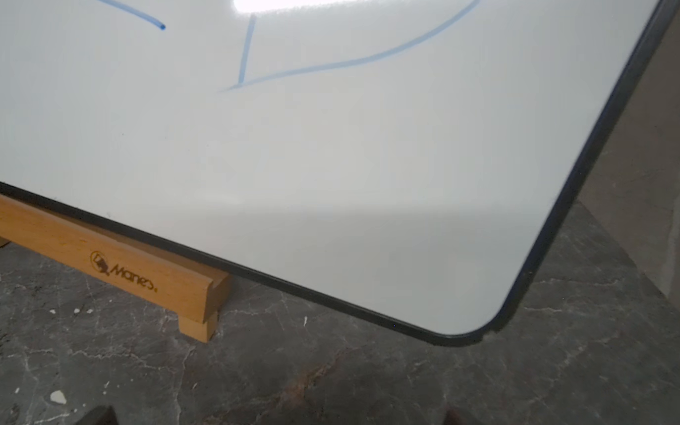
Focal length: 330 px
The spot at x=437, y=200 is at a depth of 14.1 cm.
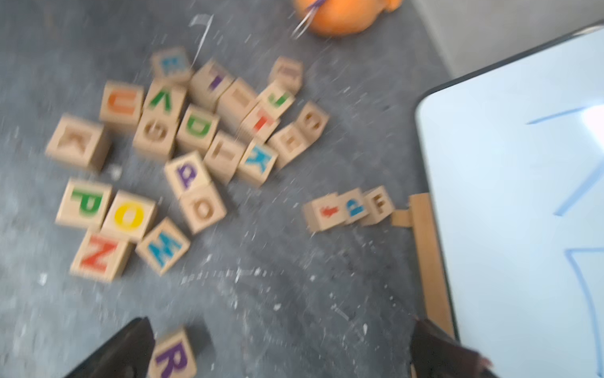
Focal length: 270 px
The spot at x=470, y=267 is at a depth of 27.3 cm.
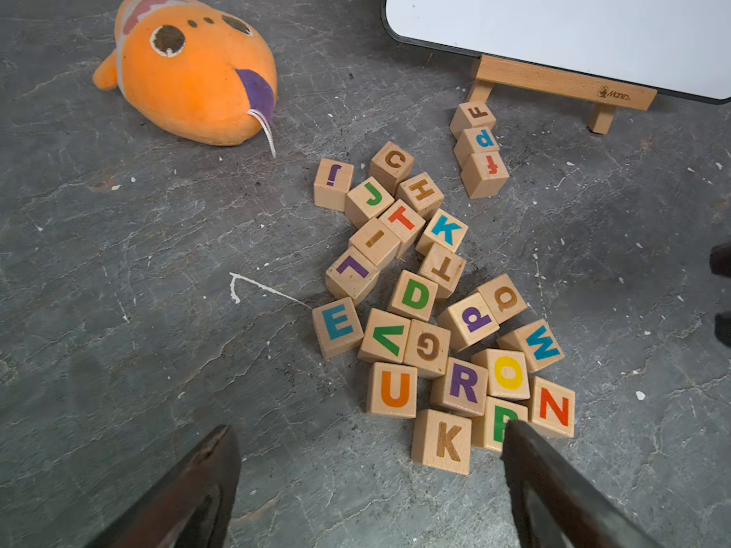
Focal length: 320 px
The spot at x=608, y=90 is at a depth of 32.6 cm.
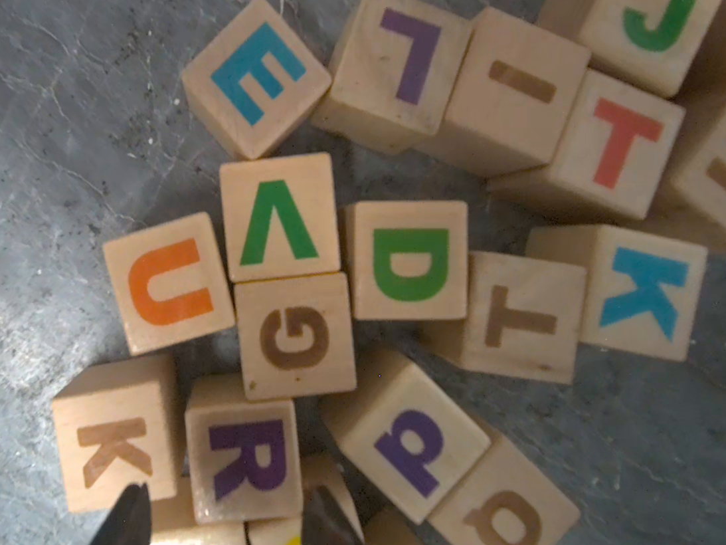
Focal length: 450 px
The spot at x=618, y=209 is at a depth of 14.2 cm.
